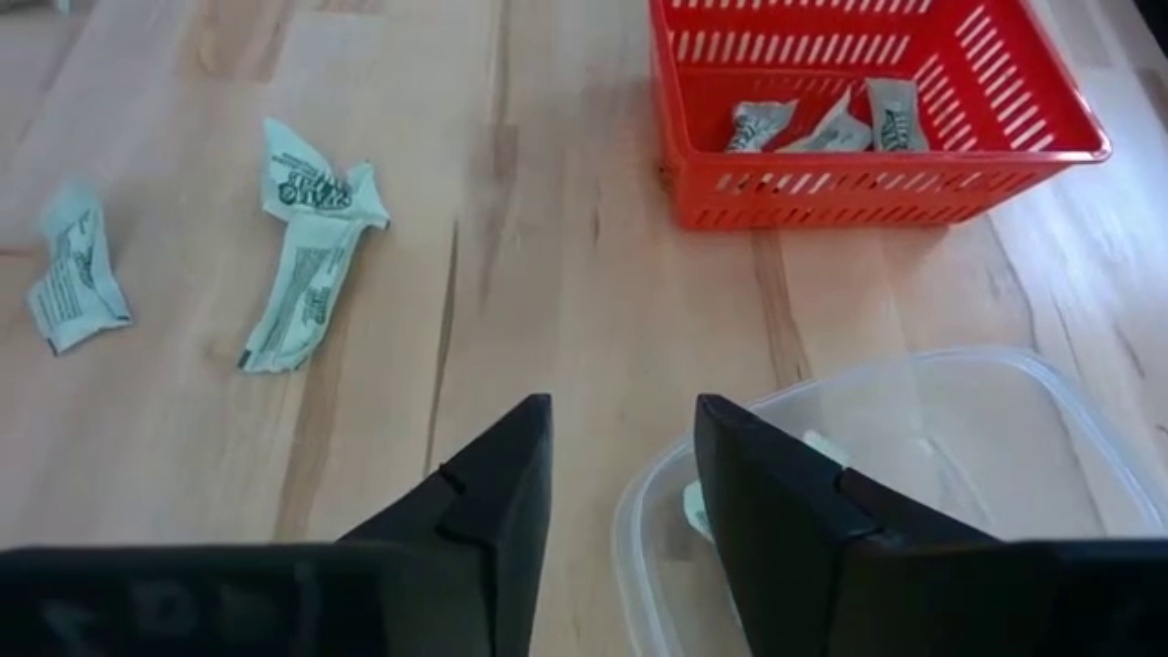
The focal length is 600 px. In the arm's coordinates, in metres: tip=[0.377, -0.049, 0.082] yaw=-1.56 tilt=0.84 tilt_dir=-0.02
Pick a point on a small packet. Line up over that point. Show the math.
Small packet: pixel (75, 298)
Going straight down, the gripper lands at: (602, 515)
Gap right in the picture ≈ -0.180 m
Gap up in the picture ≈ 0.067 m
Picture right, in the arm's axes = (cos(yaw), sin(yaw)) = (cos(-1.56), sin(-1.56)) = (0.011, -1.000)
Picture up, in the arm's axes = (-sin(yaw), cos(yaw)) = (1.000, 0.011)
Move = gap right · picture right + gap up · picture up = -0.180 · (0.011, -1.000) + 0.067 · (1.000, 0.011) = (0.065, 0.181) m
Target = tip + move = (0.377, -0.049) + (0.065, 0.181) = (0.442, 0.132) m
Distance to move = √(0.065² + 0.181²) = 0.192 m
Lined up before the move (within 0.02 m)? 0.192 ≥ 0.02, so no
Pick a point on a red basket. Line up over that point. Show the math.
Red basket: pixel (740, 48)
Going straight down, the gripper lands at: (602, 515)
Gap right in the picture ≈ 0.064 m
Gap up in the picture ≈ 0.201 m
Picture right, in the arm's axes = (cos(yaw), sin(yaw)) = (cos(-1.56), sin(-1.56)) = (0.011, -1.000)
Picture up, in the arm's axes = (-sin(yaw), cos(yaw)) = (1.000, 0.011)
Move = gap right · picture right + gap up · picture up = 0.064 · (0.011, -1.000) + 0.201 · (1.000, 0.011) = (0.202, -0.062) m
Target = tip + move = (0.377, -0.049) + (0.202, -0.062) = (0.579, -0.111) m
Distance to move = √(0.202² + (-0.062)²) = 0.211 m
Lined up before the move (within 0.02 m)? 0.211 ≥ 0.02, so no
